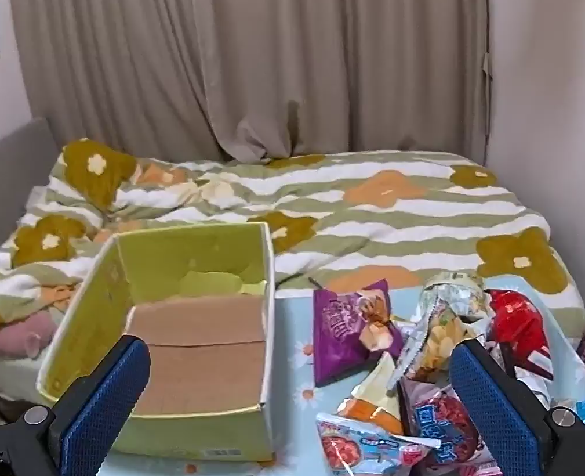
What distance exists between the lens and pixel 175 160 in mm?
1614

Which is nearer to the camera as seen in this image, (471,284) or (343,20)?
(471,284)

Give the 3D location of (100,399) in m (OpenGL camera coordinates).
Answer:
(-0.052, -0.043, -0.079)

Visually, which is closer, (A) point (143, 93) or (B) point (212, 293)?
(B) point (212, 293)

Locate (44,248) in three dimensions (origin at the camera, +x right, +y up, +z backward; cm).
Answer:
(-81.4, -3.4, -96.1)

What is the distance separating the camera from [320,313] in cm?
46.1

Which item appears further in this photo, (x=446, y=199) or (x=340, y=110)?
(x=340, y=110)

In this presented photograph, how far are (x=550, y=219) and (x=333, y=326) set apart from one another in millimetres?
1111

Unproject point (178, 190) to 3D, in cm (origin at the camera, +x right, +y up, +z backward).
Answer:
(-40.8, 17.2, -122.8)

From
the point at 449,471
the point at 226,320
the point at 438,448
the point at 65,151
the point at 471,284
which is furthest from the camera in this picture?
the point at 65,151

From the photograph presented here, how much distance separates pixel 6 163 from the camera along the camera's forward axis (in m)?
1.083

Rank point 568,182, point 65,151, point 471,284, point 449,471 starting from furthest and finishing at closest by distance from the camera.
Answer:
point 65,151 → point 568,182 → point 471,284 → point 449,471

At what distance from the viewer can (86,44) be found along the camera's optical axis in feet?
4.061

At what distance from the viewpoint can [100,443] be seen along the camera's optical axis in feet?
0.243

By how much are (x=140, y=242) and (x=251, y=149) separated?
101.1cm

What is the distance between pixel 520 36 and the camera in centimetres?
102.4

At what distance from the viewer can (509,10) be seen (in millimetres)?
1028

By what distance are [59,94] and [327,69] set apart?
1256 mm

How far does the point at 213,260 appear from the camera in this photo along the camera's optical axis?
546mm

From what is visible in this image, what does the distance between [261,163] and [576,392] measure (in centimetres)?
134.0

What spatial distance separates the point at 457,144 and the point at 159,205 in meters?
1.356

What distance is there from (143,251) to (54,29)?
1455mm

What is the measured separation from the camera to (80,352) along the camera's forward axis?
14.41 inches
